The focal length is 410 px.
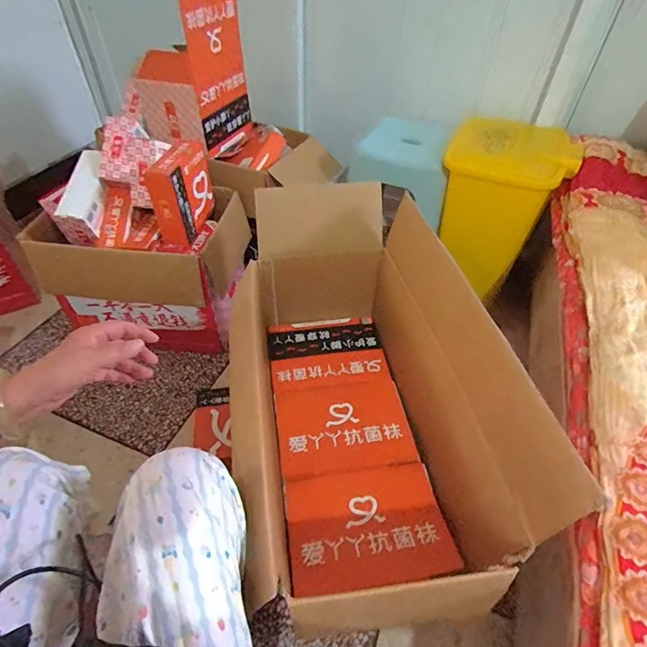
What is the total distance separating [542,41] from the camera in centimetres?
112.3

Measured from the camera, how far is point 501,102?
4.099ft

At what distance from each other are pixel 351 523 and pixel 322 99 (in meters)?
1.34

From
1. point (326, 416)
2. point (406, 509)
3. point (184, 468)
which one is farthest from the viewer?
point (326, 416)

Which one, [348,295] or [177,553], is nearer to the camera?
[177,553]

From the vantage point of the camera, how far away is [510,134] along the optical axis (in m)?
1.07

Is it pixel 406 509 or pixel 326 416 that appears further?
pixel 326 416

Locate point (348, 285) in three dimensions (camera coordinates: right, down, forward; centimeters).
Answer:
(5.9, -8.7, 95.8)

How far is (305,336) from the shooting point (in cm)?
98.0

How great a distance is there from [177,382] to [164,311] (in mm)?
191

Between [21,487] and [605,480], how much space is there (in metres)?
0.71

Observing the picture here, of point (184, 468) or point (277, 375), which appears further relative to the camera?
point (277, 375)

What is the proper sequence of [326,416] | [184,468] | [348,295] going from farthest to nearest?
[348,295]
[326,416]
[184,468]

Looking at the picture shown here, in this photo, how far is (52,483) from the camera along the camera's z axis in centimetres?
50.8

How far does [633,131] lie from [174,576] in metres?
1.46

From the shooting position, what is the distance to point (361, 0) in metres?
1.23

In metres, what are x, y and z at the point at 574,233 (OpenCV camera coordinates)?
(0.548, -0.196, 0.898)

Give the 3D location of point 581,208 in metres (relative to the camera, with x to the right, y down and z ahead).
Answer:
(0.587, -0.262, 0.936)

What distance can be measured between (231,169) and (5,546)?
0.97 m

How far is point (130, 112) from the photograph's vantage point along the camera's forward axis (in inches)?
40.62

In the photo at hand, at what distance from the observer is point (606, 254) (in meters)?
0.82

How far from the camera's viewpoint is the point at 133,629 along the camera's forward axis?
402 mm

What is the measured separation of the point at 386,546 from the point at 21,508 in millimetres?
513
